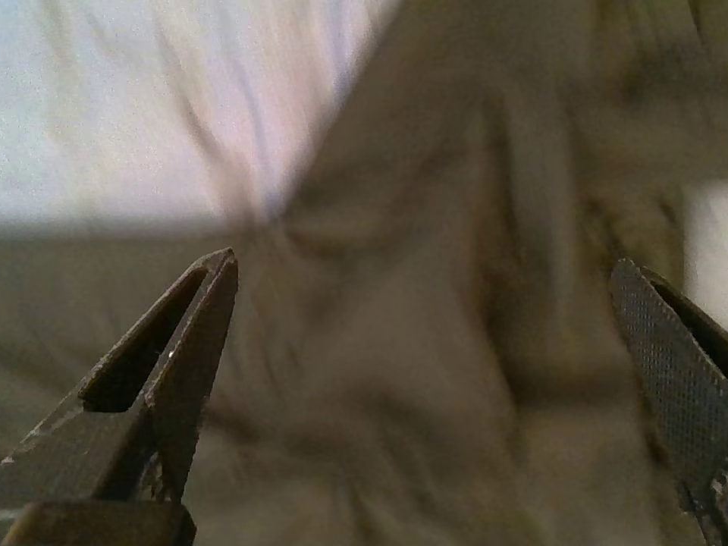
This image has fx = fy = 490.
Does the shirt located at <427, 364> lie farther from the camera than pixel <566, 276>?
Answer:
yep
